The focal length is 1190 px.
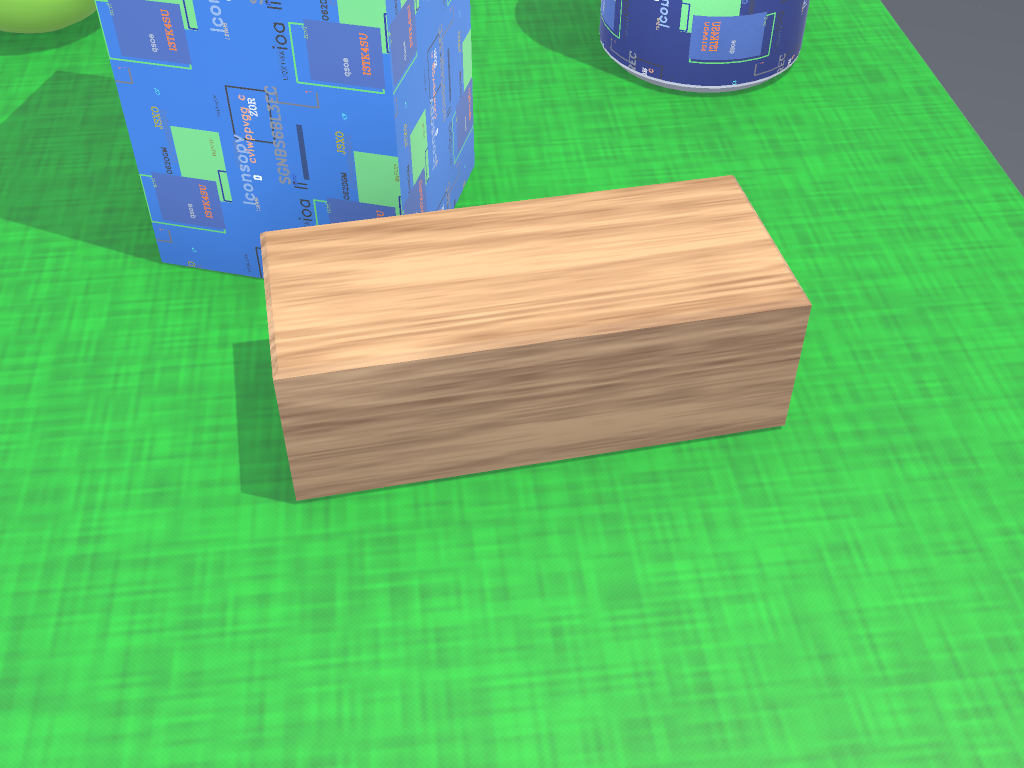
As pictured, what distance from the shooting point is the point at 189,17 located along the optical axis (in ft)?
0.951

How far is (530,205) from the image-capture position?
0.979ft

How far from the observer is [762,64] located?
41.3 centimetres

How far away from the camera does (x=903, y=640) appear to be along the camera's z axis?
25.6cm

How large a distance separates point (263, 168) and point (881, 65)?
0.240 metres

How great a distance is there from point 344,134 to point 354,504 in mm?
94

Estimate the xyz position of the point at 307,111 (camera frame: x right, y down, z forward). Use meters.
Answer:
(-0.052, -0.069, 0.301)

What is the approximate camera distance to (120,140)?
39.9cm

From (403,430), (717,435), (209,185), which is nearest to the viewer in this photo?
(403,430)

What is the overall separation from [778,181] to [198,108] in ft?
0.595

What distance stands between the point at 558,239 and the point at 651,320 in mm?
36

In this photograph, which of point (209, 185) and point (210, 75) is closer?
point (210, 75)

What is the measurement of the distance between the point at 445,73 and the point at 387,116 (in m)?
0.045

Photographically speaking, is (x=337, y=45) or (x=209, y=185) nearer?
(x=337, y=45)

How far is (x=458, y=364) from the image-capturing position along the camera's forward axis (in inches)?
10.35

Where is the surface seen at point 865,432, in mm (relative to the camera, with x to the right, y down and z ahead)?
(89, 12, 300)

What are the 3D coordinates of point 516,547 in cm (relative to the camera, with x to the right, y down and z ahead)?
(0.1, 3.8, 27.4)

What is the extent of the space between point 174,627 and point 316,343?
6.9 cm

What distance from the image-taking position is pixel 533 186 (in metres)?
0.379

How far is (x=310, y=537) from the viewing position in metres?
0.276

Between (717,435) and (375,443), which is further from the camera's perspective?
(717,435)

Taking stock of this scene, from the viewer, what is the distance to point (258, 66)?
295mm

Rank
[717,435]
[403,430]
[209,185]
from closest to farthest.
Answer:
[403,430]
[717,435]
[209,185]
